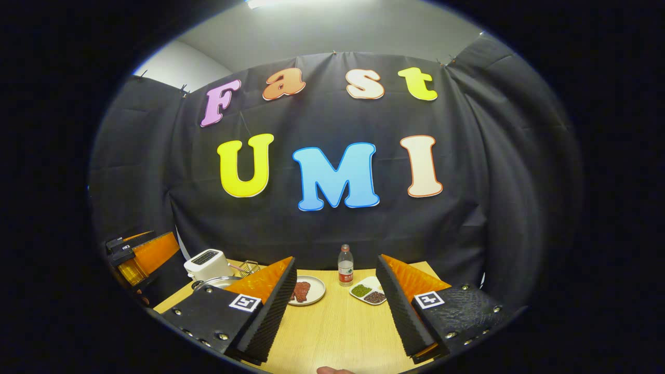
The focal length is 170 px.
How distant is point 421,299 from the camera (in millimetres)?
60

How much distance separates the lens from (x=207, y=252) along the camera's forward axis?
1.745ft

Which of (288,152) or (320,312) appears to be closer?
(320,312)

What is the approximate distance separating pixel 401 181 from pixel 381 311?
0.581 meters

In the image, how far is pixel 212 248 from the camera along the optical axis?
0.692 m

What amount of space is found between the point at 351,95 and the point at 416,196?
59.3 cm

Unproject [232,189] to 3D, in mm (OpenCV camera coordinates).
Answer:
(-478, -9, 688)

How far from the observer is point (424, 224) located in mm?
648

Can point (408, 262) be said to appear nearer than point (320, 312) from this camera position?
No

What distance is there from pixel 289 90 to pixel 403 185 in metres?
0.754

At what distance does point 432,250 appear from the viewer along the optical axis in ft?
2.124

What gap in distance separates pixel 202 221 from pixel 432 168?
118.4 cm

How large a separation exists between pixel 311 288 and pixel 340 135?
0.732 meters

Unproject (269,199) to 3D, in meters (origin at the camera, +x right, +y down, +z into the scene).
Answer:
(-0.286, 0.042, 0.712)

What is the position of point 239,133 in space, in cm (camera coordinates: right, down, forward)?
(-47.1, -32.4, 69.4)

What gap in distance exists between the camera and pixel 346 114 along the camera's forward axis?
0.665 m

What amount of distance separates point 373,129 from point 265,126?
0.498 m

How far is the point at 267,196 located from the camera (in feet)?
2.333

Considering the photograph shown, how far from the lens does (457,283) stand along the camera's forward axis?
591 mm

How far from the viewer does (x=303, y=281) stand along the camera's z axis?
600 millimetres

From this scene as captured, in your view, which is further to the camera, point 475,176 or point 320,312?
point 475,176
